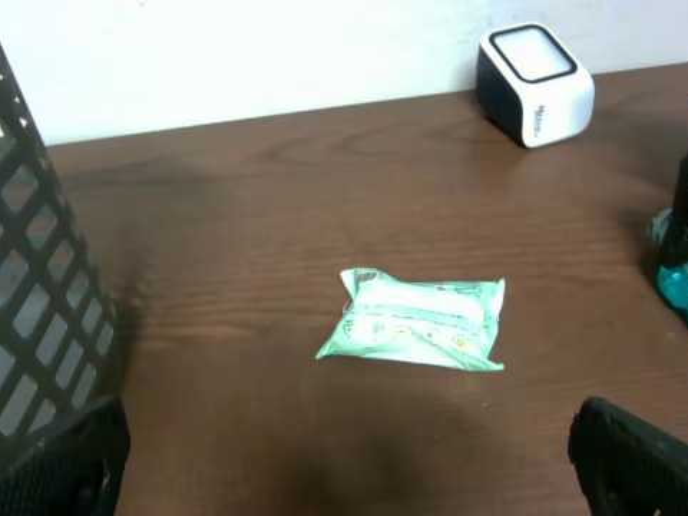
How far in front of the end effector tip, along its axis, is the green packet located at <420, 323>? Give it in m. about 0.196 m
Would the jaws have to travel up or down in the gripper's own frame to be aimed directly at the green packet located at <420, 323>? down
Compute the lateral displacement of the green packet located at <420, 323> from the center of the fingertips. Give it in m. right by 0.050 m
